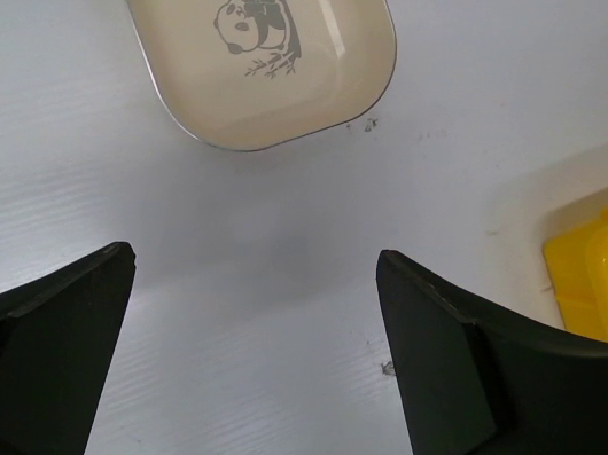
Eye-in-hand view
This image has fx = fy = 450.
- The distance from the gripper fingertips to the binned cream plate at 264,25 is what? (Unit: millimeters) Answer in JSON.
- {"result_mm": 185}
